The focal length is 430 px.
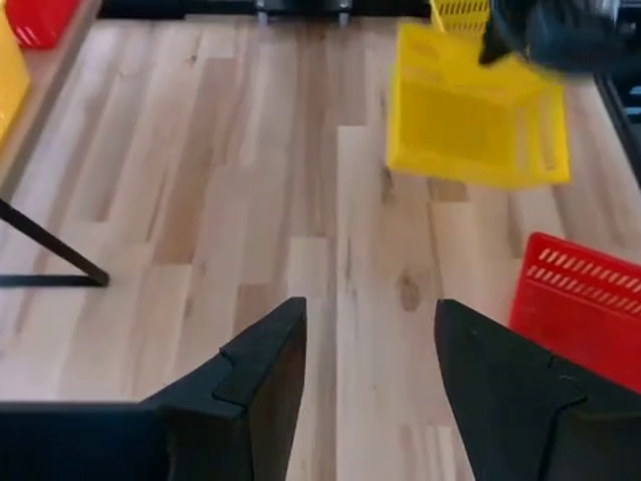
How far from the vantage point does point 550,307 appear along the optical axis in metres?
0.372

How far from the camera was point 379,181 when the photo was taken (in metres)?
0.448

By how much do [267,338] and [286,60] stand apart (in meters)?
0.526

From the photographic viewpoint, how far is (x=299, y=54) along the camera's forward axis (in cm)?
55.1

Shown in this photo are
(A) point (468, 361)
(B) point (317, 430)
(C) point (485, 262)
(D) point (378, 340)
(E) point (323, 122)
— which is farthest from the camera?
(E) point (323, 122)

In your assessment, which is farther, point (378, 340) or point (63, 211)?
point (63, 211)

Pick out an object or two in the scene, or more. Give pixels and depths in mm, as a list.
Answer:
- basket (477, 114): 414 mm

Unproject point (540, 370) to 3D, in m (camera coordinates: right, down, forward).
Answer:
(0.035, 0.021, 0.067)

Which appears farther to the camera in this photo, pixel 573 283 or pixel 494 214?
pixel 494 214

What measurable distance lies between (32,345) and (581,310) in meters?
0.473

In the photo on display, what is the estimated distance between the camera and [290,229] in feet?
1.381

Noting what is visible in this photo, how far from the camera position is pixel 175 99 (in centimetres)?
51.4

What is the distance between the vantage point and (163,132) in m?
0.489

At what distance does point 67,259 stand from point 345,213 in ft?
0.789

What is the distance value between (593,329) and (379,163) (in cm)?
25.5

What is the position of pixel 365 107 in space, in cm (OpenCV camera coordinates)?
(5.2, -15.5, 50.3)

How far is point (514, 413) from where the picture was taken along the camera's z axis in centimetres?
6.8

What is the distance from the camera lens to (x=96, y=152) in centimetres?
47.5
